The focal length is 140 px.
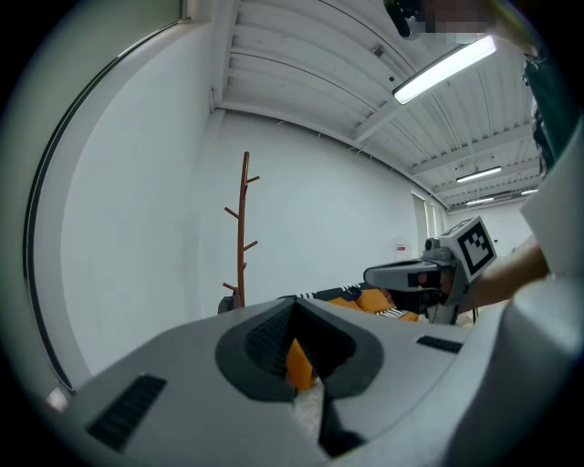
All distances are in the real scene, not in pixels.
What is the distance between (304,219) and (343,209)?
0.58 metres

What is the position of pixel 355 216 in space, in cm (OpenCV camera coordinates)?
(82.0, -23.2, 172.0)

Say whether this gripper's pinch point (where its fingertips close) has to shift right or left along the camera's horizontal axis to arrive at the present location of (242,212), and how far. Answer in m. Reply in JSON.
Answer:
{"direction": "left", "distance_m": 0.271}

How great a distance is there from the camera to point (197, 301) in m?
0.97

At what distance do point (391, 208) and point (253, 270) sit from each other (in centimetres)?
236.0

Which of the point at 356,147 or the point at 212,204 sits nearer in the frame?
the point at 212,204

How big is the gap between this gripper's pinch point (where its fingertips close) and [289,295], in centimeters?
131.8

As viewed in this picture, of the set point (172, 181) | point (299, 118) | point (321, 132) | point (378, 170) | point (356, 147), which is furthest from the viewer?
point (378, 170)

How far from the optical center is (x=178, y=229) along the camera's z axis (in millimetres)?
800

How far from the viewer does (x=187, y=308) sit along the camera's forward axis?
901 millimetres

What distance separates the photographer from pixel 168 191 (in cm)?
63.4

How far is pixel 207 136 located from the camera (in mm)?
1064

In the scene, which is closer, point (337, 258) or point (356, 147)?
point (337, 258)

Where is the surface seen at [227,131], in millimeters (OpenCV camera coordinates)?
(-716, -1120, 1215)

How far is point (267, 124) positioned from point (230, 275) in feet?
5.72

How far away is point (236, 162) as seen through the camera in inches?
48.53

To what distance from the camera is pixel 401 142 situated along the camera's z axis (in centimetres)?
167.2

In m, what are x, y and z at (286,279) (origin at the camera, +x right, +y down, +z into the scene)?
(-0.062, 0.447, 1.310)

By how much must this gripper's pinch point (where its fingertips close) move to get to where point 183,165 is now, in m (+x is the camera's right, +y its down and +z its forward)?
(-0.800, -0.551, 0.671)

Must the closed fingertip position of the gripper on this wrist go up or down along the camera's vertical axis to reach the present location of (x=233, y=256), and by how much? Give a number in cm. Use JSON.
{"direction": "down", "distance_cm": 14.7}

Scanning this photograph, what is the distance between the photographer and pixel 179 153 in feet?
2.25

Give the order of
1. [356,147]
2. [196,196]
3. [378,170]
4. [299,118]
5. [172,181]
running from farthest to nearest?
[378,170]
[356,147]
[299,118]
[196,196]
[172,181]

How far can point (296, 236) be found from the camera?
4.555ft

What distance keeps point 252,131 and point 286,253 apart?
140.9cm

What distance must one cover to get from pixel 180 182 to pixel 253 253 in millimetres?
817

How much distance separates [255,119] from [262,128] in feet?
0.55

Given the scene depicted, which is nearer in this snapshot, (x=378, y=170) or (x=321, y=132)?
(x=321, y=132)
